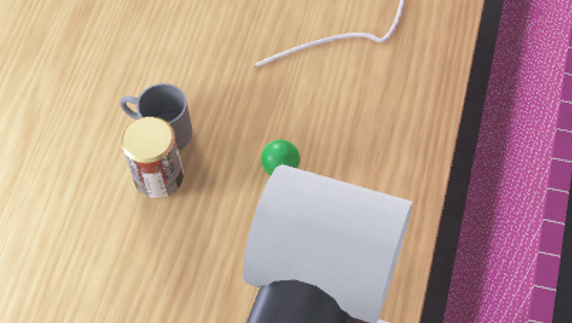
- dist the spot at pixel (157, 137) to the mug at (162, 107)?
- 0.14 m
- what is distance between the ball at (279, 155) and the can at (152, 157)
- 0.18 m
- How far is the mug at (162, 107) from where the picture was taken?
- 1.36 m
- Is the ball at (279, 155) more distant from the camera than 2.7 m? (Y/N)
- N
